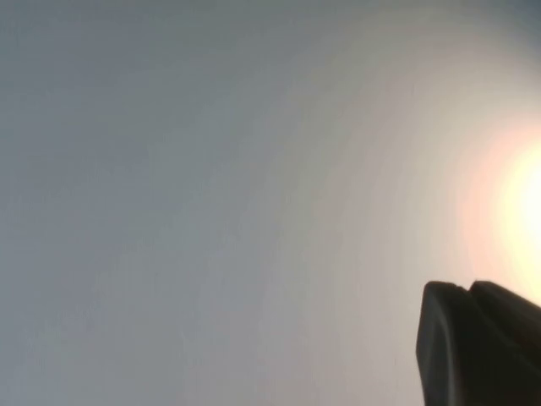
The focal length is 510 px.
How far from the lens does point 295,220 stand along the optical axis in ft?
3.137

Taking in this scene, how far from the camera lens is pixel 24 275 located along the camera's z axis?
0.758m

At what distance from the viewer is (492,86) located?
1.208 meters

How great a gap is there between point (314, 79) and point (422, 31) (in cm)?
32.9

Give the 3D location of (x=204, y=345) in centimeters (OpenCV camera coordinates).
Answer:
(-10.2, 21.0, 82.1)

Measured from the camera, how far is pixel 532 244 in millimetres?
1086

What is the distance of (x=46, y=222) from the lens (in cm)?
79.2

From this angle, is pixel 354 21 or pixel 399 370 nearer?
pixel 399 370

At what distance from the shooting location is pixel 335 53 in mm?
1080

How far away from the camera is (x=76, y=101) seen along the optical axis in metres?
0.857

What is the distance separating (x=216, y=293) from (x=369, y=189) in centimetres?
38.3

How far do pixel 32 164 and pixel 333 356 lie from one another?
585 mm

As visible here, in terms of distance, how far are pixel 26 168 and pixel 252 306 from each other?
42.1cm

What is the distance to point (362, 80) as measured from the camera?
1091mm

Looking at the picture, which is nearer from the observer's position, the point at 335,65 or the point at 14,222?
the point at 14,222

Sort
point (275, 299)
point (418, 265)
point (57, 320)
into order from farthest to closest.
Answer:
1. point (418, 265)
2. point (275, 299)
3. point (57, 320)

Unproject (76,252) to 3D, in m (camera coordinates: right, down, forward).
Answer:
(-0.295, 0.059, 0.796)

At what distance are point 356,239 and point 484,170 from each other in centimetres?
36.1

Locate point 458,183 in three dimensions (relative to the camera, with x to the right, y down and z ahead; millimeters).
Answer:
(406, -65, 1097)

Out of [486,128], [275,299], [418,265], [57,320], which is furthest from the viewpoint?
[486,128]

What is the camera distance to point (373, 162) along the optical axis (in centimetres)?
104.8

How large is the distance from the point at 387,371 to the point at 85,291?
52.8cm

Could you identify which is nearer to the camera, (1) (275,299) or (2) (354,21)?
(1) (275,299)
